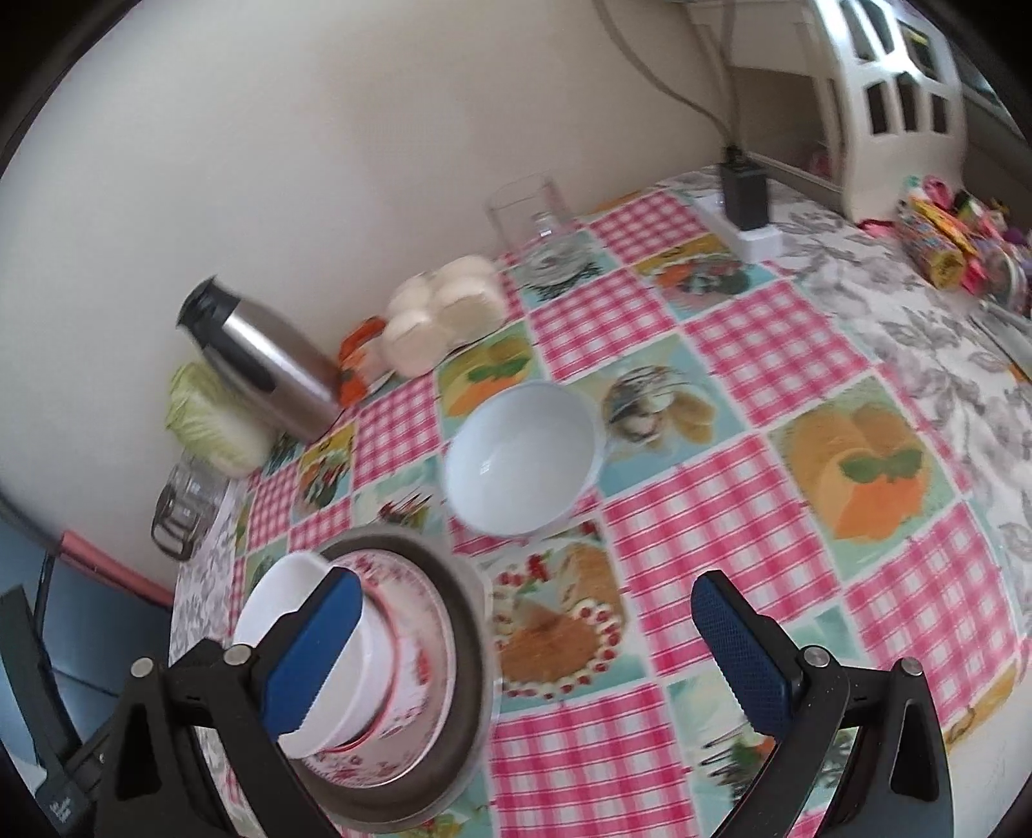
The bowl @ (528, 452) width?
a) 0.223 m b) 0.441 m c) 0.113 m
c
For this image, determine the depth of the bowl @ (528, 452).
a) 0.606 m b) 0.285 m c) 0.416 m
b
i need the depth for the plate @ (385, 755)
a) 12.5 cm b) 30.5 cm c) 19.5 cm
c
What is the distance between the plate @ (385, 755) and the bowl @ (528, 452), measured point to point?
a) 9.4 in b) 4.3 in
a
